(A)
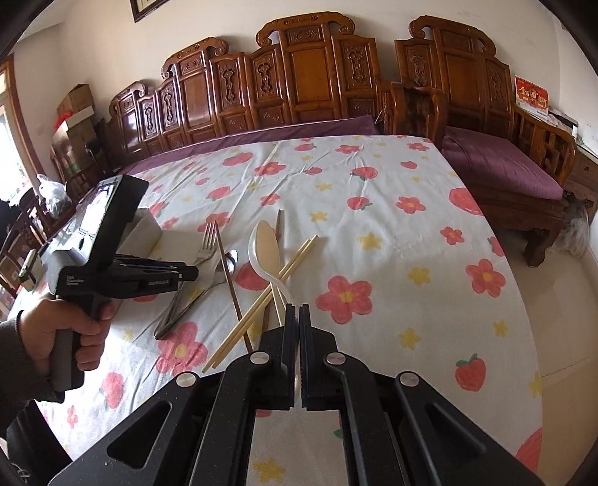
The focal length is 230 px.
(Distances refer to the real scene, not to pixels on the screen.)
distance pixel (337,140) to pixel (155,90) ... 149.2 cm
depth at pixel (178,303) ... 25.1 cm
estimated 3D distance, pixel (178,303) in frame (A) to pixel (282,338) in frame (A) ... 21.3 cm
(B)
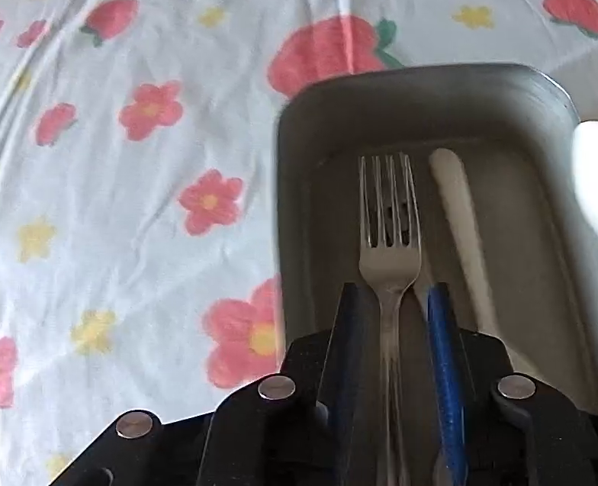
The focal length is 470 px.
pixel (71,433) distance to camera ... 20.0 cm
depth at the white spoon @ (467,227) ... 19.6 cm
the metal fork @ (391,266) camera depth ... 19.6 cm
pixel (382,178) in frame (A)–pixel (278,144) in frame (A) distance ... 32.3 cm
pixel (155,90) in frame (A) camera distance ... 114.6 cm
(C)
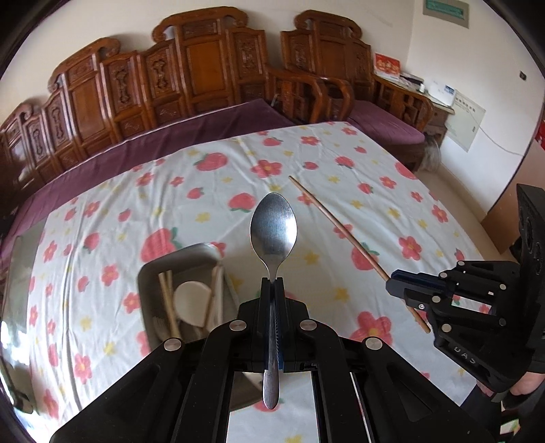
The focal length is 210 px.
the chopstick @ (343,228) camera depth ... 34.3 cm
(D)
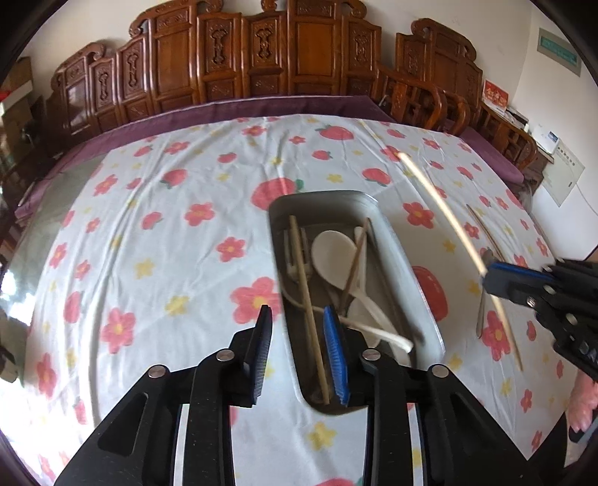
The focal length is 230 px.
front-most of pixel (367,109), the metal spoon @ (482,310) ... the metal spoon @ (482,310)
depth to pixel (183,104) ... 87.6 cm
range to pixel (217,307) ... 21.9 cm
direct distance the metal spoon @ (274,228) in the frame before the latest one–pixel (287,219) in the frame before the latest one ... 1.0 cm
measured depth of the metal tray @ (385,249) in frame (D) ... 23.5 cm
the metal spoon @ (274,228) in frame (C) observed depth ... 12.9 cm
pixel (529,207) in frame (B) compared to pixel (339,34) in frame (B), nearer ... pixel (529,207) in frame (B)
